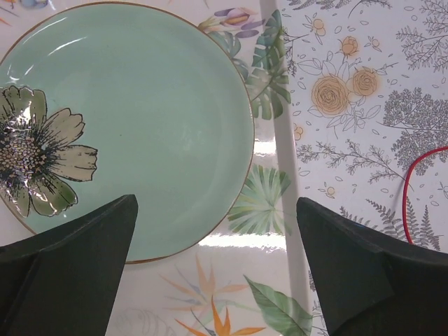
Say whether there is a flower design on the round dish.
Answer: Yes, there is.
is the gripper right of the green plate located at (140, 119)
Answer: yes
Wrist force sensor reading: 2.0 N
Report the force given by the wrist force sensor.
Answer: The wrist force sensor reads 2.0 N.
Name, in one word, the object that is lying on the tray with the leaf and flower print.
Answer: Plate
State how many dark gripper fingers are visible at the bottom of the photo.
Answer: There are two dark gripper fingers.
